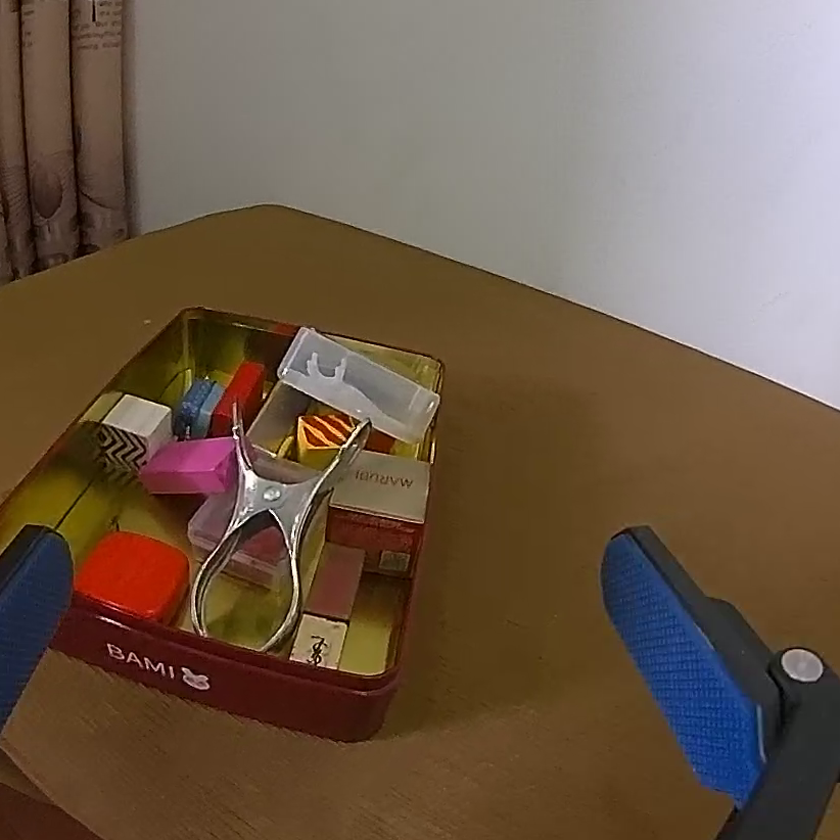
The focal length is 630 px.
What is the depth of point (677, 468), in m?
0.392
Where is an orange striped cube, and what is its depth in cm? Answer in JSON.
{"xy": [324, 432], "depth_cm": 33.6}
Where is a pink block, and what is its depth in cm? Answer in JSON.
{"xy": [189, 468], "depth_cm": 29.4}
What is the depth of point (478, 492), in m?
0.365
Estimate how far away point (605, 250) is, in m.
0.594
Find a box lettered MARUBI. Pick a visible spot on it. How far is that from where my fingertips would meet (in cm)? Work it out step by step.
Where the fingertips would meet: at (343, 519), depth ~ 12.9 cm
Box lettered MARUBI: at (380, 499), depth ~ 28.1 cm
Ahead = object depth - fingertip depth = 28.1 - 12.9 = 15.2 cm
Right of the fingertips ~ 1.8 cm
Down from the fingertips ~ 3.3 cm
Distance = sqrt(ahead**2 + right**2 + down**2) = sqrt(15.2**2 + 1.8**2 + 3.3**2) = 15.7 cm
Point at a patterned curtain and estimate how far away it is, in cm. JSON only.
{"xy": [5, 13], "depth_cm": 70.6}
